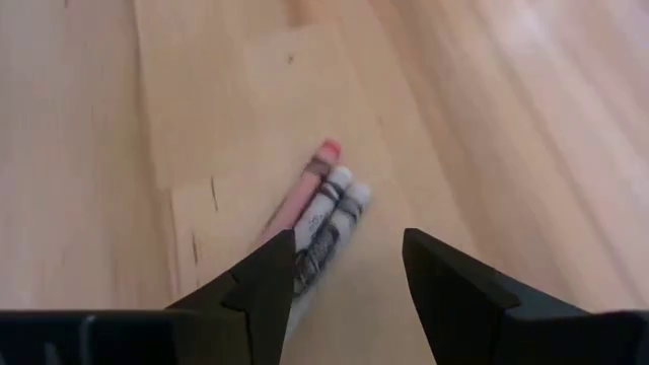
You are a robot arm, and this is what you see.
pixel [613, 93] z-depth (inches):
6
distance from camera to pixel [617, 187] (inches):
5
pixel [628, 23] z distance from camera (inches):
7
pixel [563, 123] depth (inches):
6
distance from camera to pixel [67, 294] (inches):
4
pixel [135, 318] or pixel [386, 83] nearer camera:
pixel [135, 318]
